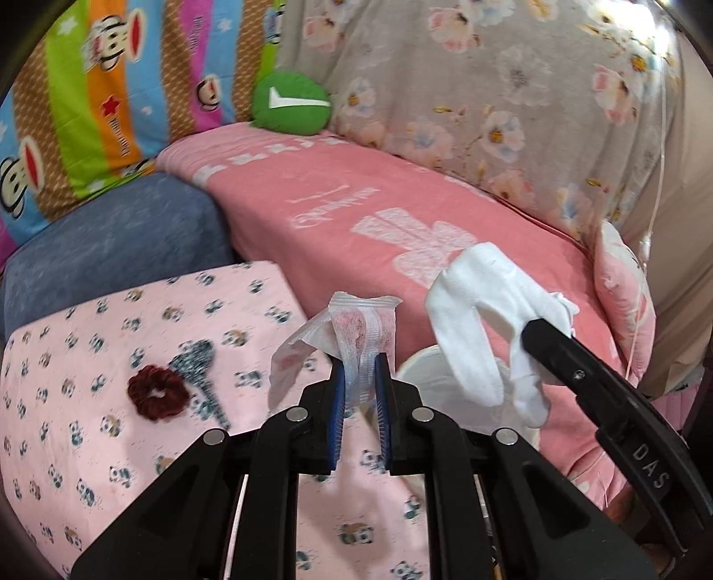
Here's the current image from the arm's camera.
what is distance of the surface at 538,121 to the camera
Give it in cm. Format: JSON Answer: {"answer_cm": 59.9}
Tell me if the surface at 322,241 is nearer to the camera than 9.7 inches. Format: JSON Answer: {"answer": false}
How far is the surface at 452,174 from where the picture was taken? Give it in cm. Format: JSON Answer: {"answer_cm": 90.8}
